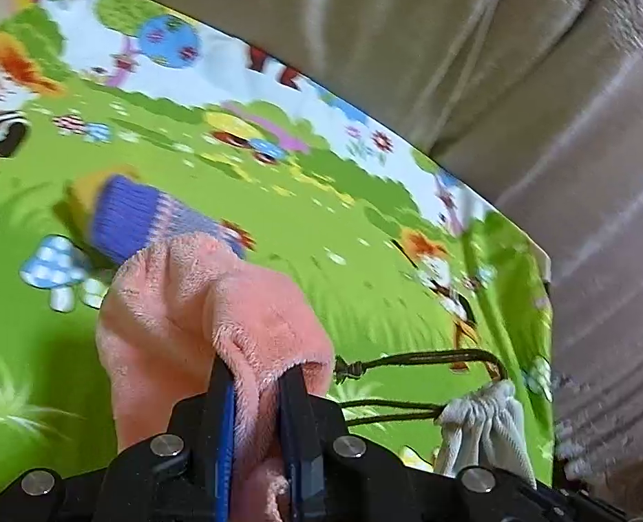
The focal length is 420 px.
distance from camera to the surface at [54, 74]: 38.2 centimetres.
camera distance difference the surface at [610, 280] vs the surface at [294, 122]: 21.2 centimetres.
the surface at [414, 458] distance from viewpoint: 34.3 centimetres.
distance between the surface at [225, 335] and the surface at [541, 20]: 69.4 centimetres.
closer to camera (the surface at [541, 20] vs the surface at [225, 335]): The surface at [225, 335].
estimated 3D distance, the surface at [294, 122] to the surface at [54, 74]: 36.4 centimetres.
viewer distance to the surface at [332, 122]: 67.8 centimetres.
